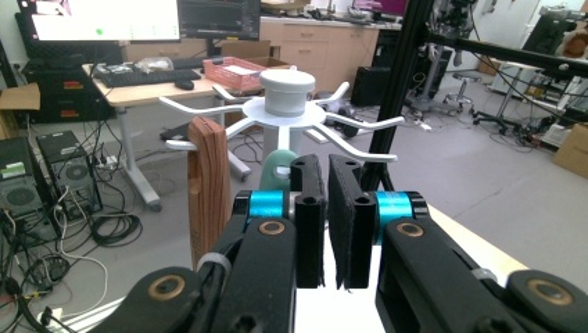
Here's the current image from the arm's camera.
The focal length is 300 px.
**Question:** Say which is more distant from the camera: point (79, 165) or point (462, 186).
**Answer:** Point (462, 186)

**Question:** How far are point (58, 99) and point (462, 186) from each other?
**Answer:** Approximately 2.96 meters

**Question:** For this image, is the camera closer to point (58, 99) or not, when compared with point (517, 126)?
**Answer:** Yes

